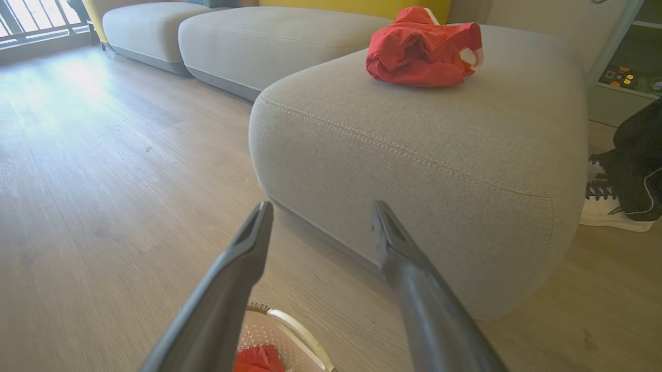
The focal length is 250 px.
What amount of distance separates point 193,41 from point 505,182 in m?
1.449

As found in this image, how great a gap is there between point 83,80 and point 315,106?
1964mm

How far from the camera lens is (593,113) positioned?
107.4 cm

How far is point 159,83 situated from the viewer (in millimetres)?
1468

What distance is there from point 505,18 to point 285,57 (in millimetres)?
1168

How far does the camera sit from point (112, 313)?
495mm

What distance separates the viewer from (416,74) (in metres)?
0.393

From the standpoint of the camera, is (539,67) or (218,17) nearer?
(539,67)

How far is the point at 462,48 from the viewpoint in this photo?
0.377m

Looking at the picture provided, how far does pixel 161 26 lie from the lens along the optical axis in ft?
4.345

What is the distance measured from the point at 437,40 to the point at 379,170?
0.210m

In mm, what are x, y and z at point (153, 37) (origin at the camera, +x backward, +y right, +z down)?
(-1410, -1003, -803)

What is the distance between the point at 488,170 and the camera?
297 mm

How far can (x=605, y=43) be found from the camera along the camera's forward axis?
1.036 m

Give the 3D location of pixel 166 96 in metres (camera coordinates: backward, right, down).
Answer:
(-1.327, -0.859, -0.432)

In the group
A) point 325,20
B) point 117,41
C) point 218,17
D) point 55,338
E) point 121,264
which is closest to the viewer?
point 55,338

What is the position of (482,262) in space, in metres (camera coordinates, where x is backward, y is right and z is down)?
(-0.314, 0.193, 0.106)

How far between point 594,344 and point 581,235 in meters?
0.320

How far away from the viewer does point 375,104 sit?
39.5cm

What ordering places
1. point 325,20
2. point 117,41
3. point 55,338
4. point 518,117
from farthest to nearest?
point 117,41
point 325,20
point 55,338
point 518,117

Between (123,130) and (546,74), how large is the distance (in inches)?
56.21

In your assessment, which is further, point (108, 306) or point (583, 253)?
point (583, 253)
